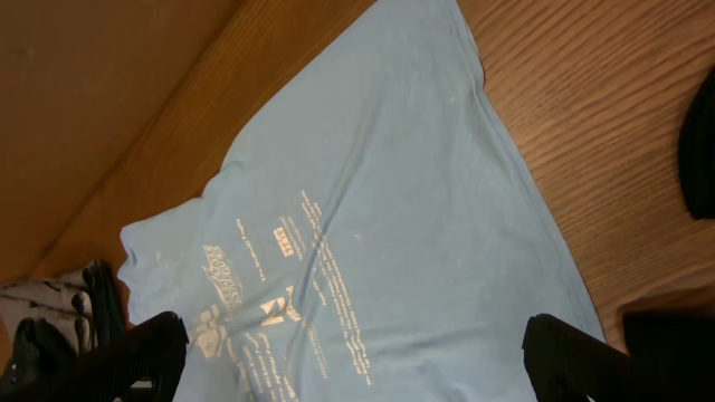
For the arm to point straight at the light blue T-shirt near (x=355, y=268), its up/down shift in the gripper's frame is 0.188 m down.
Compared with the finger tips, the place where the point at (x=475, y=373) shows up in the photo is lower.
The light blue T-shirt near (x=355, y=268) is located 0.350 m from the end effector's fingertips.
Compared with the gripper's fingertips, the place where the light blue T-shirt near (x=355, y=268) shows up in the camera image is higher.
